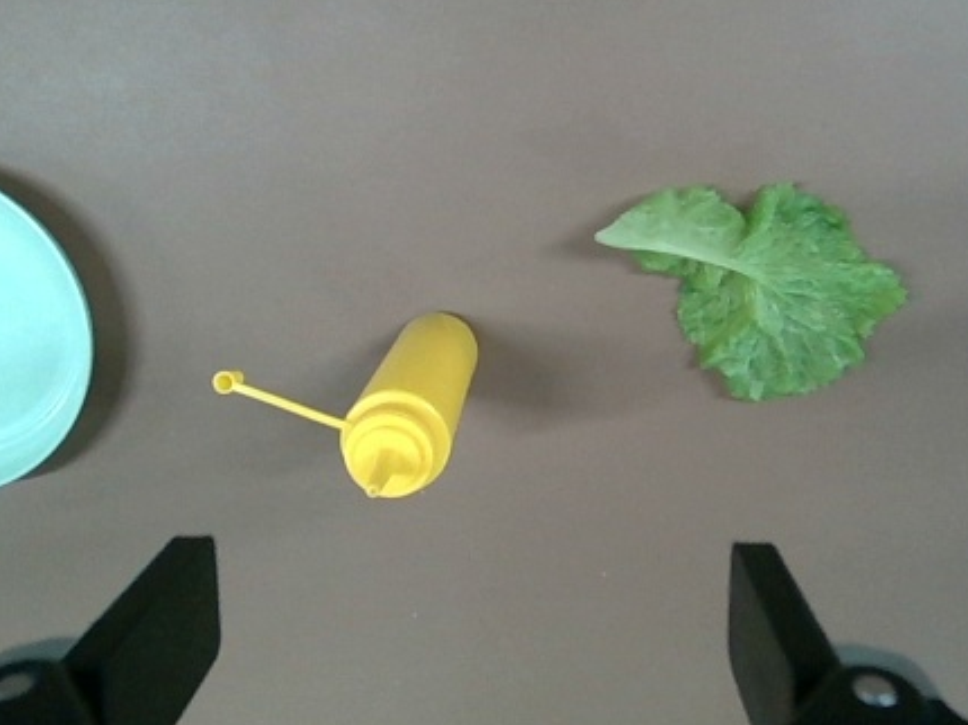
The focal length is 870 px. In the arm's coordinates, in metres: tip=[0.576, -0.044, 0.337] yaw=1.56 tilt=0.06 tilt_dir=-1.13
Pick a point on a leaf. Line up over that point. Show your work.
Leaf: pixel (764, 289)
Going straight down, the gripper lands at: (546, 265)
Error right in the image ≈ 0.120 m
Error up in the image ≈ -0.011 m
Image right, in the arm's axes = (cos(yaw), sin(yaw)) = (cos(1.56), sin(1.56)) = (0.011, 1.000)
Image up, in the arm's axes = (-sin(yaw), cos(yaw)) = (-1.000, 0.011)
Move = error right * image right + error up * image up = 0.120 * (0.011, 1.000) + (-0.011) * (-1.000, 0.011) = (0.012, 0.120) m
Goal = tip + move = (0.576, -0.044) + (0.012, 0.120) = (0.588, 0.076) m
Distance to move = sqrt(0.012^2 + 0.120^2) = 0.121 m
Lined up already (within 0.02 m)? 0.121 >= 0.02, so no
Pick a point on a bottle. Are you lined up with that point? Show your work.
Bottle: pixel (401, 408)
Going straight down, the gripper lands at: (546, 265)
Error right in the image ≈ -0.058 m
Error up in the image ≈ -0.039 m
Image right, in the arm's axes = (cos(yaw), sin(yaw)) = (cos(1.56), sin(1.56)) = (0.011, 1.000)
Image up, in the arm's axes = (-sin(yaw), cos(yaw)) = (-1.000, 0.011)
Move = error right * image right + error up * image up = -0.058 * (0.011, 1.000) + (-0.039) * (-1.000, 0.011) = (0.038, -0.058) m
Goal = tip + move = (0.576, -0.044) + (0.038, -0.058) = (0.614, -0.102) m
Distance to move = sqrt(0.038^2 + (-0.058)^2) = 0.069 m
Lined up (within 0.02 m)? 0.069 >= 0.02, so no
